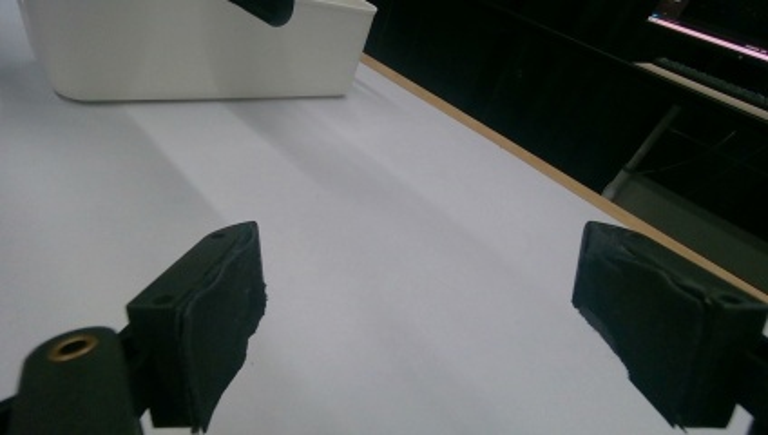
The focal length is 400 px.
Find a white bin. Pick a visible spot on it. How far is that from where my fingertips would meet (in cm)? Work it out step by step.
Where the fingertips would meet: pixel (414, 240), depth ~ 11.2 cm
White bin: pixel (120, 49), depth ~ 27.1 cm
Forward = object depth - fingertip depth = 27.1 - 11.2 = 15.9 cm
Right of the fingertips ~ -19.1 cm
Down from the fingertips ~ -12.2 cm
Distance = sqrt(forward**2 + right**2 + down**2) = sqrt(15.9**2 + (-19.1)**2 + (-12.2)**2) = 27.7 cm
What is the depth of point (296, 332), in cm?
18.8
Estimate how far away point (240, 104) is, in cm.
35.2
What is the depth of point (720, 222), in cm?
140.5
